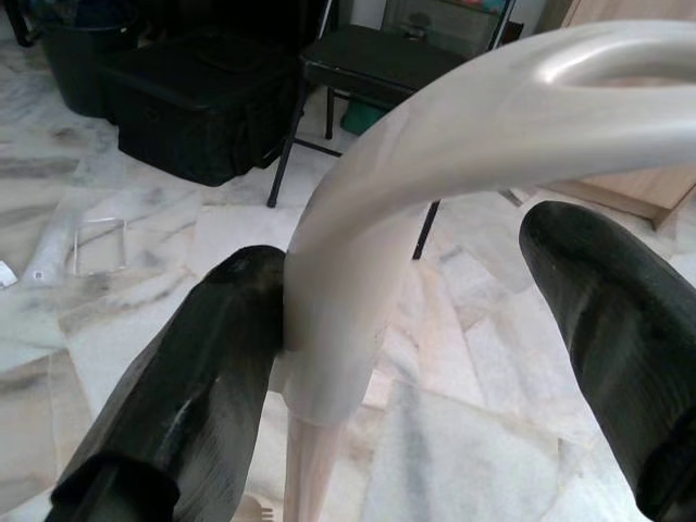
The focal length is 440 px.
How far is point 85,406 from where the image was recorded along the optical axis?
2.472ft

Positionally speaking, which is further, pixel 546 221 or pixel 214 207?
pixel 214 207

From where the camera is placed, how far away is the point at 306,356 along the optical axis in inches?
3.77

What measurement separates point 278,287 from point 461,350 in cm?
97.8

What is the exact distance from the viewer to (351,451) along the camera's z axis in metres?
0.79

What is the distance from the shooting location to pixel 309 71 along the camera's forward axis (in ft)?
3.12

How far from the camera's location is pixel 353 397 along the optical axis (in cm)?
12.2

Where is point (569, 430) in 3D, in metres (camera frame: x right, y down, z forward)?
(0.440, 0.352, 0.885)

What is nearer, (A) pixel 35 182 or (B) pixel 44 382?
(B) pixel 44 382

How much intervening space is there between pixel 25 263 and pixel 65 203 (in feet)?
0.63

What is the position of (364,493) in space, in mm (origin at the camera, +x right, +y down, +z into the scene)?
(23, 405, 746)

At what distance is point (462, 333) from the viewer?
1.05m

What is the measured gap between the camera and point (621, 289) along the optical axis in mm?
67

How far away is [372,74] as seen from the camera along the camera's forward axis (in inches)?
36.21

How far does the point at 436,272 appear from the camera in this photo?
1170 millimetres

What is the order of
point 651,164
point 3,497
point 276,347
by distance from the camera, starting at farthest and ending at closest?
point 3,497, point 276,347, point 651,164

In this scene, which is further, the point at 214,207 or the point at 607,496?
the point at 214,207

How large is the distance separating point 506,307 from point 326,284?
1104mm

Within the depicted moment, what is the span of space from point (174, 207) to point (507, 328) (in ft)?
2.86

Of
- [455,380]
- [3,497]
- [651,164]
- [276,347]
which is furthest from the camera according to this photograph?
[455,380]

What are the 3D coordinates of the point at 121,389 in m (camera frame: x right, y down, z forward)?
(-0.034, 0.020, 0.065)

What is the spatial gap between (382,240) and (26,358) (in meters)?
0.95

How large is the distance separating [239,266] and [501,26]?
3.655ft
